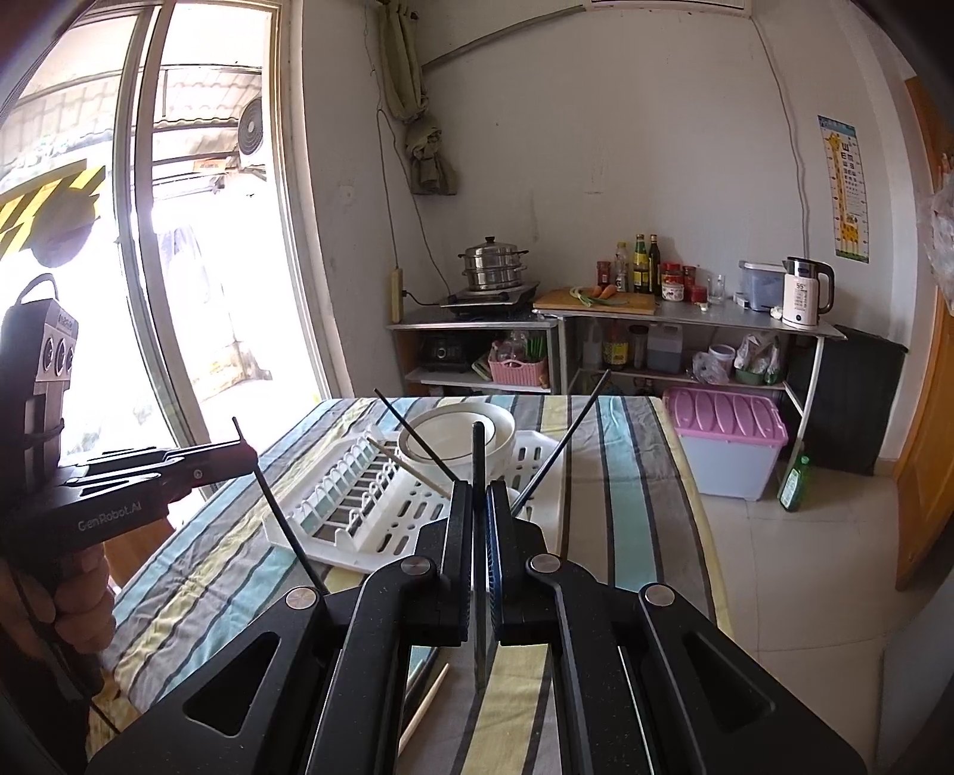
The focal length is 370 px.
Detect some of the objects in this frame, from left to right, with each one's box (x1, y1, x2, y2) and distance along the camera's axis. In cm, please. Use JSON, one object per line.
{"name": "white plastic dish rack", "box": [263, 431, 564, 574], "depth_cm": 45.9}
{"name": "white bowl", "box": [398, 402, 516, 484], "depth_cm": 51.2}
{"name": "pink plastic basket", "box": [489, 358, 549, 388], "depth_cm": 141.7}
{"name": "wooden cutting board", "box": [533, 288, 656, 316], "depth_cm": 117.1}
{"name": "clear plastic container", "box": [582, 318, 603, 368], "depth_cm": 153.5}
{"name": "red lidded jar", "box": [597, 261, 614, 286], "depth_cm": 147.9}
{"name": "clear plastic container", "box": [628, 324, 649, 370], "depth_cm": 146.0}
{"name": "dark glass bottle", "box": [633, 234, 652, 294], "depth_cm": 137.4}
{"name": "clear plastic container", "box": [647, 324, 683, 374], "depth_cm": 138.5}
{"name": "pink lidded storage box", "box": [664, 387, 788, 501], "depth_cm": 107.9}
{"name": "red lidded jar", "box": [683, 265, 697, 302], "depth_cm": 131.1}
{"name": "red lidded jar", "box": [686, 286, 707, 303], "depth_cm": 125.9}
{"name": "clear plastic container", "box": [739, 261, 785, 312], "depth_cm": 103.5}

